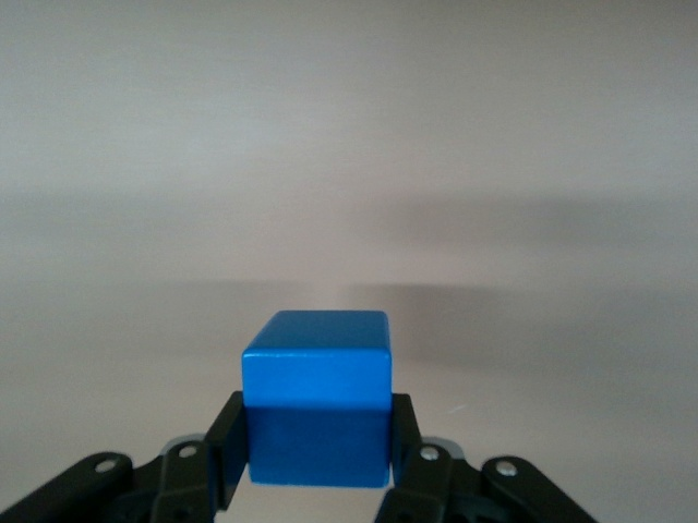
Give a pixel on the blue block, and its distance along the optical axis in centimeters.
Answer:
[316,398], 13.4 centimeters

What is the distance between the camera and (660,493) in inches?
11.45

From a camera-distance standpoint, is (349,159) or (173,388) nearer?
(349,159)

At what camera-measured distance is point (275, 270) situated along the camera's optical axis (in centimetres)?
27.7

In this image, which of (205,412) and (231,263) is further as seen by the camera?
(205,412)

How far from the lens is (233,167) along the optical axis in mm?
264

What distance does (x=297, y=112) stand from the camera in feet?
0.831

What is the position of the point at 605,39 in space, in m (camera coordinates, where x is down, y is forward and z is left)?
(-0.124, 0.231, -0.140)

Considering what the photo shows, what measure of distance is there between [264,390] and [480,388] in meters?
0.192

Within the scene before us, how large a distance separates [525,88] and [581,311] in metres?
0.141

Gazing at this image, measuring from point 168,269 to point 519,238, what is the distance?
22.9cm

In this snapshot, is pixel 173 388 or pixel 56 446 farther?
pixel 56 446

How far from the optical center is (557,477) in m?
0.295

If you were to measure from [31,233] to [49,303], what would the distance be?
0.165ft

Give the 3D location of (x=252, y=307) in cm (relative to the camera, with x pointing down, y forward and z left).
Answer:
(3.0, 28.5, 6.7)

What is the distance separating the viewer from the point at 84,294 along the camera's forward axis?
294mm

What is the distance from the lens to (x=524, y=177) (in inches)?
9.87

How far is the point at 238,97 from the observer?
0.254m
